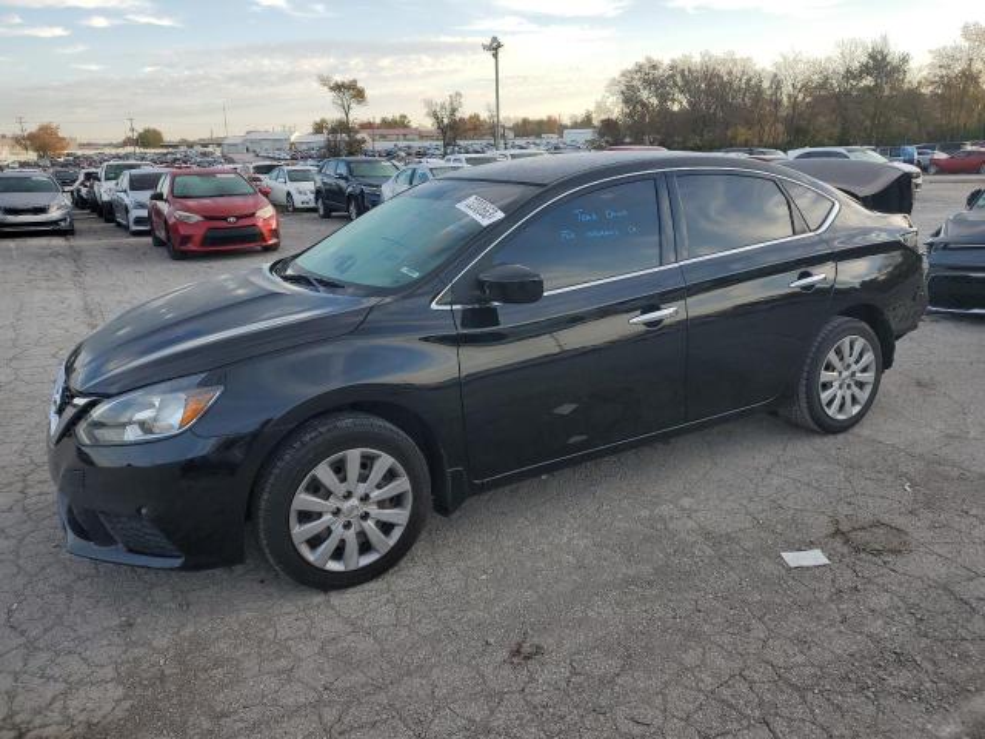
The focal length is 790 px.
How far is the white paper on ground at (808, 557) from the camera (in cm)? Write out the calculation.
Opposite edges: (783, 560), (826, 557)
Actual span ≈ 19.2 cm
Span in pixels = √((826 - 783)² + (560 - 557)²) = 43 px
Depth = focal length · actual span / span in pixels = 790 · 19.2 / 43 = 352.7 cm
